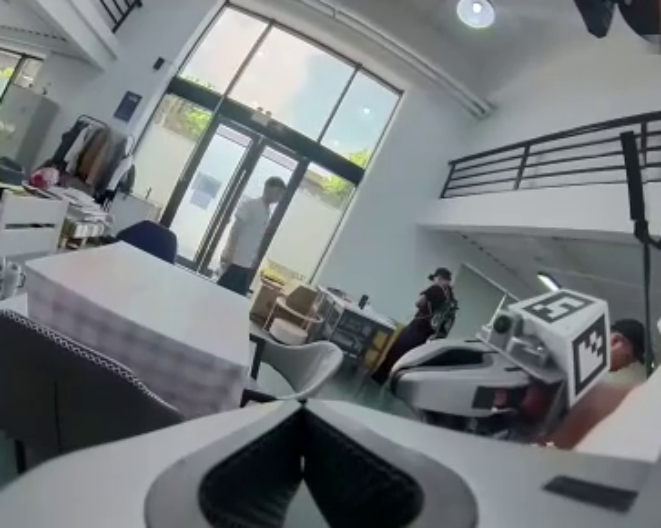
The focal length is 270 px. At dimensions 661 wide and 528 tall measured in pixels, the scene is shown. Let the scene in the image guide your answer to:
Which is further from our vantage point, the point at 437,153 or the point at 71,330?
the point at 437,153

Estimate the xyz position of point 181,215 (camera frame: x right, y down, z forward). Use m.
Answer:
(-2.252, -0.748, 3.788)

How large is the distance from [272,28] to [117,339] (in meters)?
5.21

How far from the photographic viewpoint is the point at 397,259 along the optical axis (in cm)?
447.5

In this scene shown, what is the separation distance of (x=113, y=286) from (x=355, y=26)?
483.1 centimetres

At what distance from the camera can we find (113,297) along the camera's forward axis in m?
0.63

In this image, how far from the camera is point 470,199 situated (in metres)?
3.64

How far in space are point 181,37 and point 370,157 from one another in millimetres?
3573

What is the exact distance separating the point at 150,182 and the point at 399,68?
4.47 meters

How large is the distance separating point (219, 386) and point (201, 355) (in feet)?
0.34

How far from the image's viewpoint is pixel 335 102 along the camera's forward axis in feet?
13.59

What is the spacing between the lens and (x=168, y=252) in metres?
1.64

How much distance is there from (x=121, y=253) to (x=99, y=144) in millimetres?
3248

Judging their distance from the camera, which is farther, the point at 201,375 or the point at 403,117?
the point at 403,117

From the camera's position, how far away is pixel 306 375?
45.43 inches

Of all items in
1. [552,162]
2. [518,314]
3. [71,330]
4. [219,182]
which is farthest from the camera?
[219,182]

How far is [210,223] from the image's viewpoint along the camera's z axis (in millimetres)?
3921

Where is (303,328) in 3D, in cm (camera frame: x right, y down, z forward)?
(-34.5, 83.4, 346.3)

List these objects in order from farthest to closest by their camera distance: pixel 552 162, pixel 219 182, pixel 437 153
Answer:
1. pixel 437 153
2. pixel 219 182
3. pixel 552 162

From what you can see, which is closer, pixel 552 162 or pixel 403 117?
pixel 552 162

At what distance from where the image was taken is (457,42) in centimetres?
403.3

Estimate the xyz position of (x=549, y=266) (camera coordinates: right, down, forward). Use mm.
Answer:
(3366, 28, 3701)

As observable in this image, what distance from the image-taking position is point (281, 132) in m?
3.99
